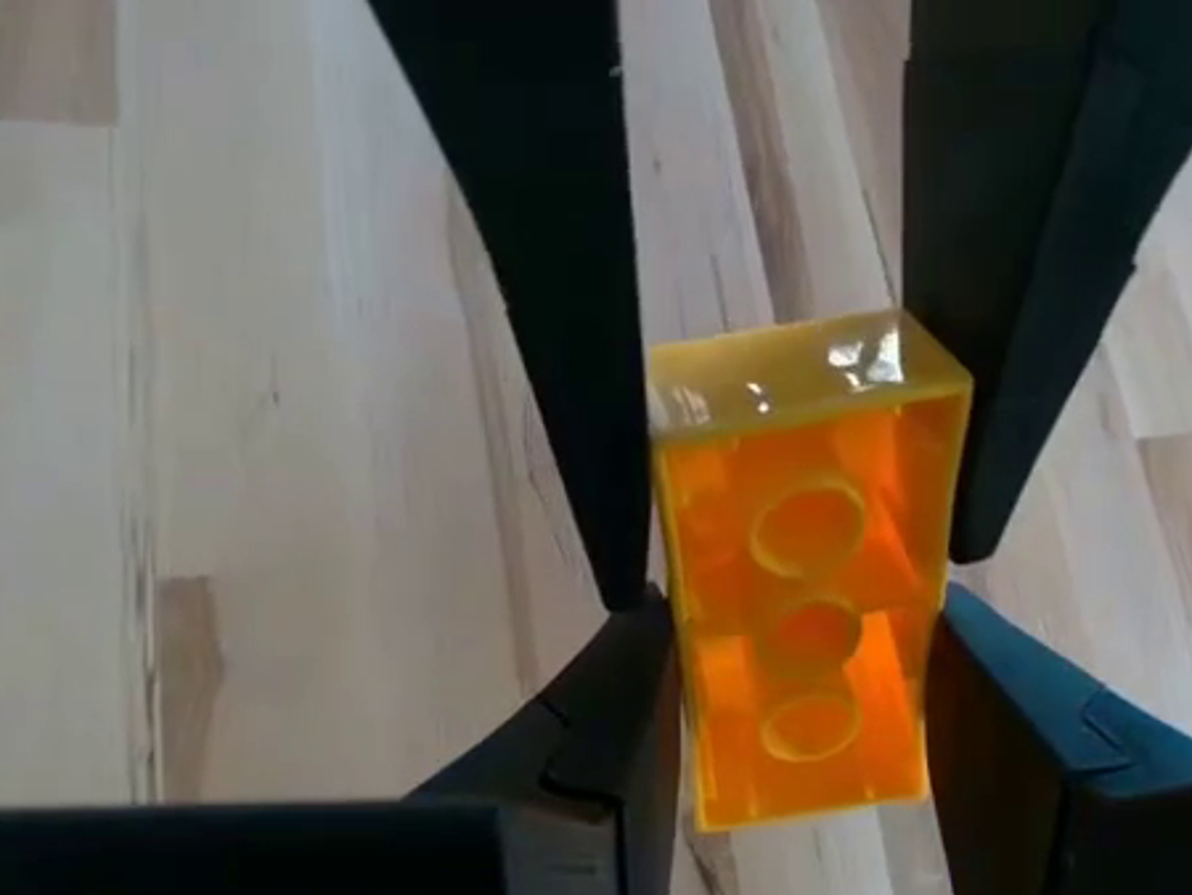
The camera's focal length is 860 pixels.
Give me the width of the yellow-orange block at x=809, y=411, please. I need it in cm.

3.0 cm

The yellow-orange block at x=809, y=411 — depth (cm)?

8.3 cm

